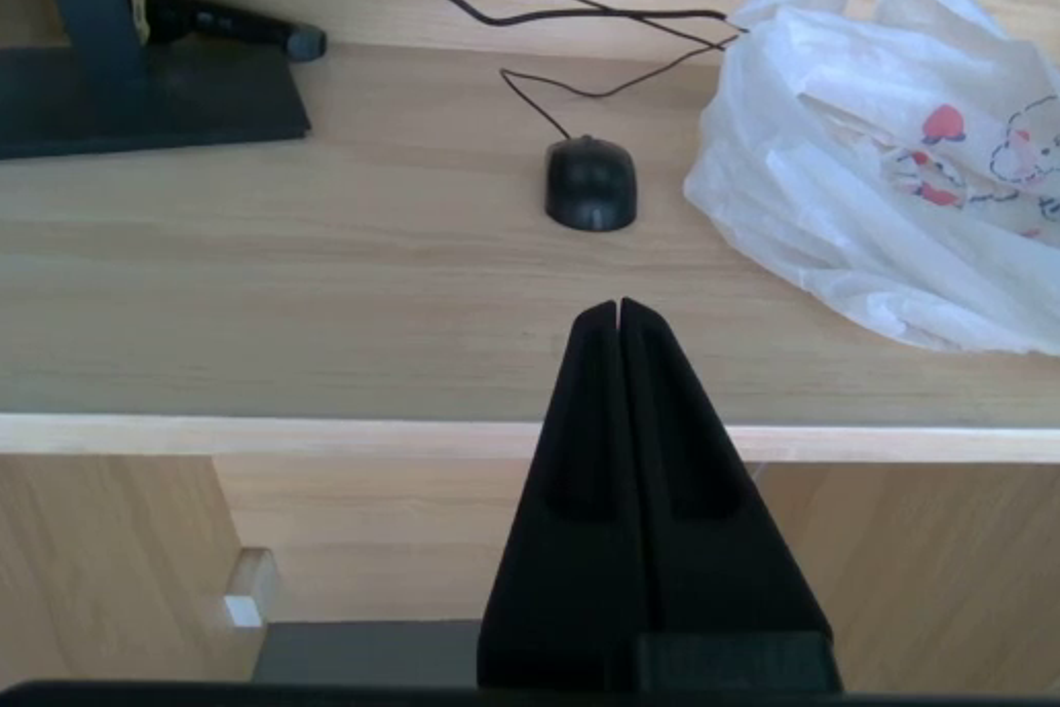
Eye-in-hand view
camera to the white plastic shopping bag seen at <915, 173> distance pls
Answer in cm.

Roughly 46.3 centimeters from the viewpoint.

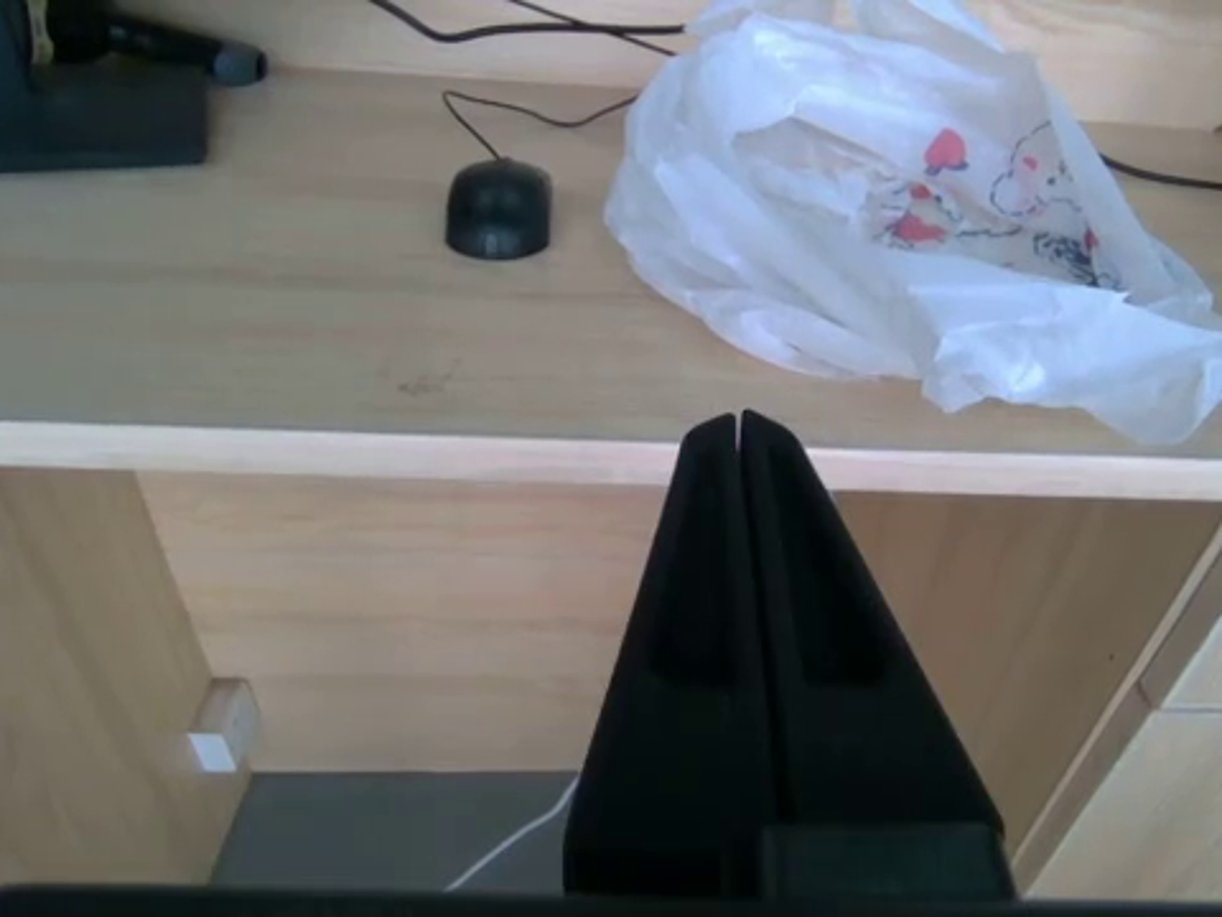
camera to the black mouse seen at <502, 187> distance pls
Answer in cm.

Roughly 41.0 centimeters from the viewpoint.

